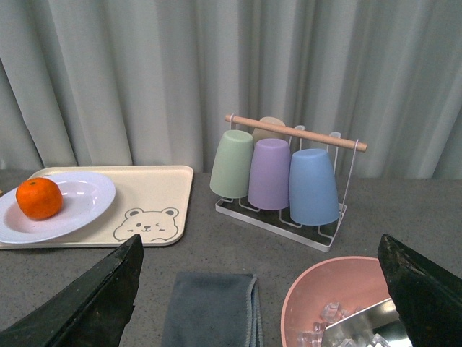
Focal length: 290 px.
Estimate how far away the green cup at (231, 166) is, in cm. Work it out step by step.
Real span ≈ 12.1 cm
Opposite edges: (227, 197), (236, 130)
Span in the image = √((236 − 227)² + (197 − 130)²) = 68 px
Distance from the camera = focal length × real span / span in the image = 290 × 12.1 / 68 = 51.6 cm
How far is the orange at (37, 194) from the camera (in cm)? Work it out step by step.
Real span ≈ 7.9 cm
Opposite edges: (31, 179), (47, 217)
Span in the image = √((47 − 31)² + (217 − 179)²) = 41 px
Distance from the camera = focal length × real span / span in the image = 290 × 7.9 / 41 = 55.9 cm
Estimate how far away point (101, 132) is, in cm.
66.4
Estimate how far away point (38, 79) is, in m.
0.604
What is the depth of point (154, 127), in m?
0.664
